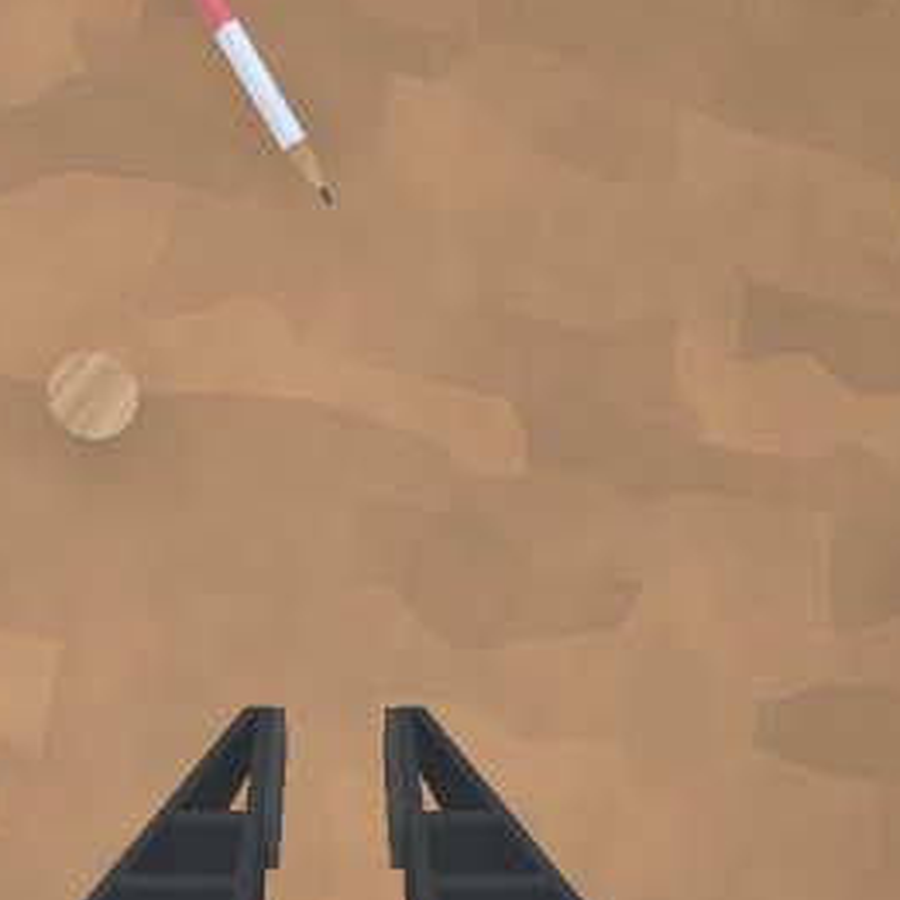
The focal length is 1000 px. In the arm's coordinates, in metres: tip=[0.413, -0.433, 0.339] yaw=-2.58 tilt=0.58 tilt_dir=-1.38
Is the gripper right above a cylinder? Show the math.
Cylinder: pixel (94, 400)
Going straight down, the gripper lands at: (174, 629)
Offset right in the picture ≈ -0.028 m
Offset up in the picture ≈ 0.076 m
Picture right, in the arm's axes = (cos(yaw), sin(yaw)) = (cos(-2.58), sin(-2.58)) = (-0.846, -0.533)
Picture up, in the arm's axes = (-sin(yaw), cos(yaw)) = (0.533, -0.846)
Move = offset right × picture right + offset up × picture up = -0.028 × (-0.846, -0.533) + 0.076 × (0.533, -0.846) = (0.064, -0.049) m
New position = tip + move = (0.413, -0.433) + (0.064, -0.049) = (0.477, -0.482) m
Distance to move = √(0.064² + (-0.049)²) = 0.081 m
Lined up (within 0.02 m)? 0.081 ≥ 0.02, so no
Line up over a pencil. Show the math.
Pencil: pixel (238, 46)
Going straight down, the gripper lands at: (174, 629)
Offset right in the picture ≈ 0.020 m
Offset up in the picture ≈ 0.208 m
Picture right, in the arm's axes = (cos(yaw), sin(yaw)) = (cos(-2.58), sin(-2.58)) = (-0.846, -0.533)
Picture up, in the arm's axes = (-sin(yaw), cos(yaw)) = (0.533, -0.846)
Move = offset right × picture right + offset up × picture up = 0.020 × (-0.846, -0.533) + 0.208 × (0.533, -0.846) = (0.094, -0.187) m
New position = tip + move = (0.413, -0.433) + (0.094, -0.187) = (0.507, -0.620) m
Distance to move = √(0.094² + (-0.187)²) = 0.209 m
Already lined up (within 0.02 m)? 0.209 ≥ 0.02, so no
